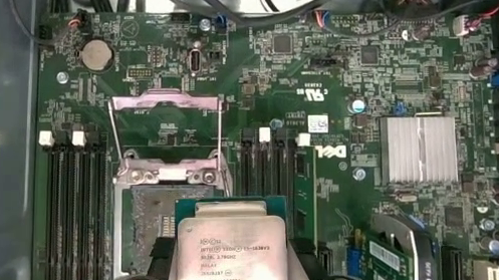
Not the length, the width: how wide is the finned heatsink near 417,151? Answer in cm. 4.5 cm
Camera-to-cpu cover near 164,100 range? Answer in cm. 22.0 cm
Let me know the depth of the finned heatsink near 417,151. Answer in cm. 24.7 cm
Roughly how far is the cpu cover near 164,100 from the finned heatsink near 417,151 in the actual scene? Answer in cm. 16.0 cm
